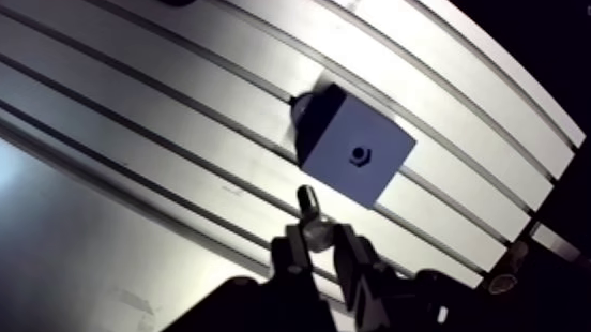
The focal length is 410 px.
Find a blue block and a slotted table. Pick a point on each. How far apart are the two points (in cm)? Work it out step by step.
Blue block: pixel (351, 145), depth ~ 32.9 cm
Slotted table: pixel (116, 111), depth ~ 39.8 cm
Offset in the image plane ~ 22.3 cm
Depth offset = 39.8 - 32.9 = 6.9 cm
Distance = sqrt(offset in the image plane**2 + depth offset**2) = sqrt(22.3**2 + 6.9**2) = 23.3 cm
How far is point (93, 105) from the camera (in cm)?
40.1
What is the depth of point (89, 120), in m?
0.40
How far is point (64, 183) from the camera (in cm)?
41.9
